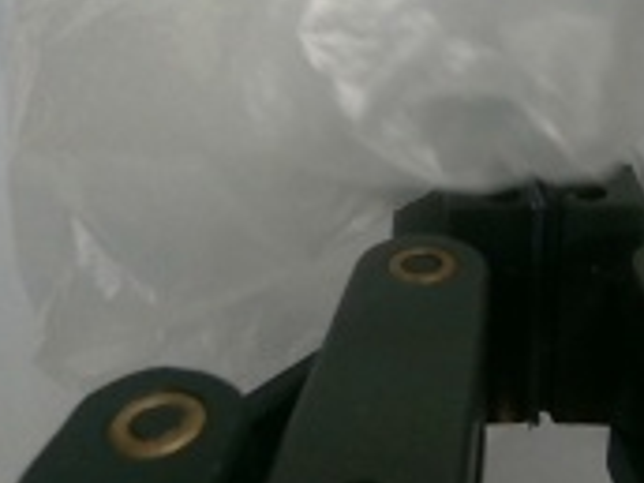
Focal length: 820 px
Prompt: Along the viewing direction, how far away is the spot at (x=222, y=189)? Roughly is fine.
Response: 11 centimeters

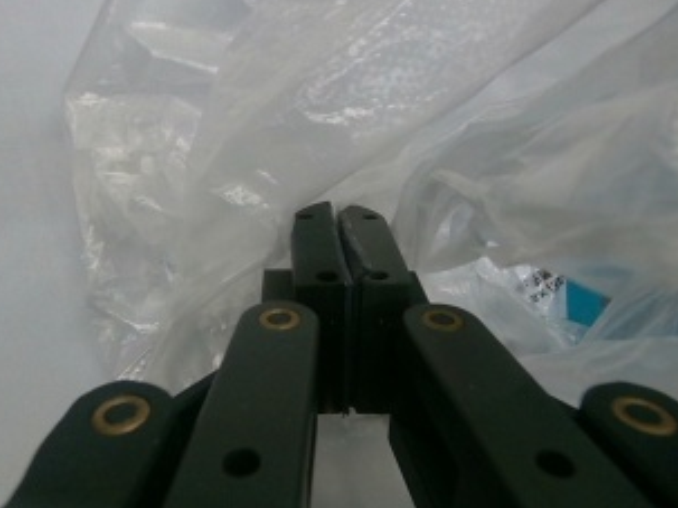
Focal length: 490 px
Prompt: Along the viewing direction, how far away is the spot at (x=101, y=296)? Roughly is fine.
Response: 9 centimeters

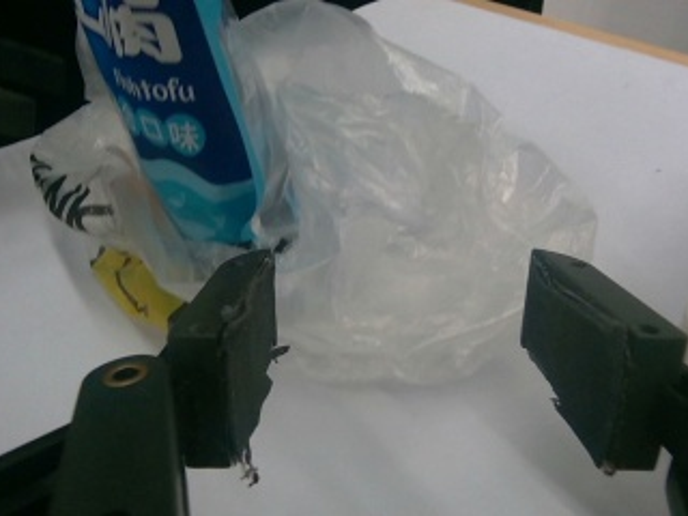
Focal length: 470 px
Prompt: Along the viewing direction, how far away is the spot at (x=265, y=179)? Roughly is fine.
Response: 18 centimeters

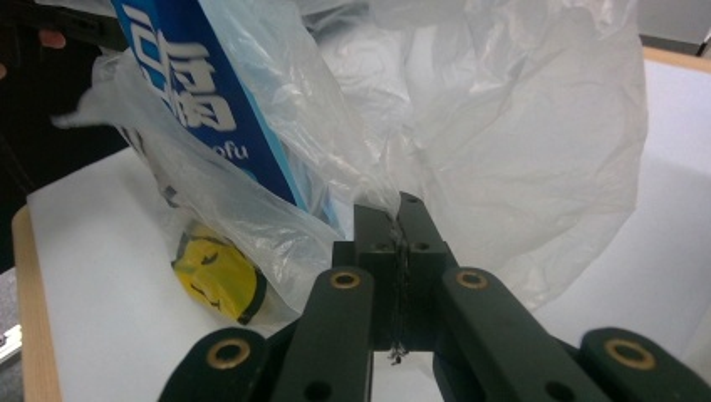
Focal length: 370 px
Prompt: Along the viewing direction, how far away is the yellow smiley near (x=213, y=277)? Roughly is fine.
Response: 23 centimeters

